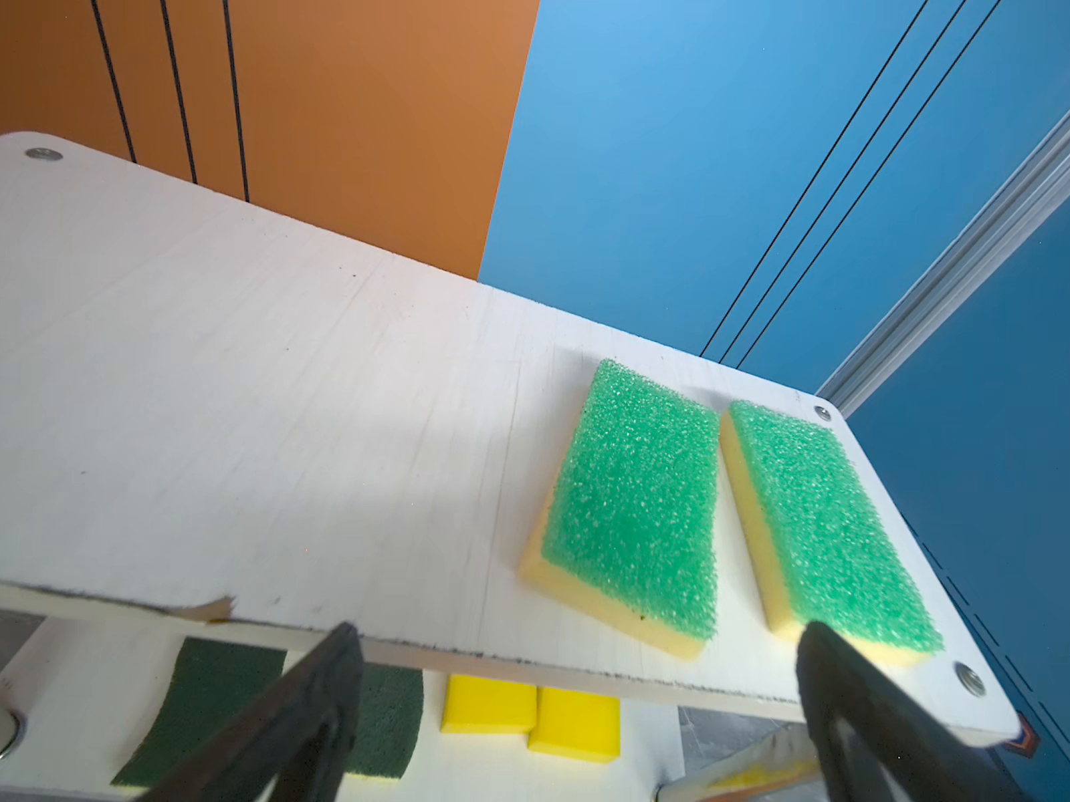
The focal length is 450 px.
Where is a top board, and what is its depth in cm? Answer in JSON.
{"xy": [266, 416], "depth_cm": 16.6}
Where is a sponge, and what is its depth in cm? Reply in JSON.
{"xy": [618, 555], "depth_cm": 15.5}
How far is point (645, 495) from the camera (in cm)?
17.7
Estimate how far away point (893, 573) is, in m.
0.197
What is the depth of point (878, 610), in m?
0.180
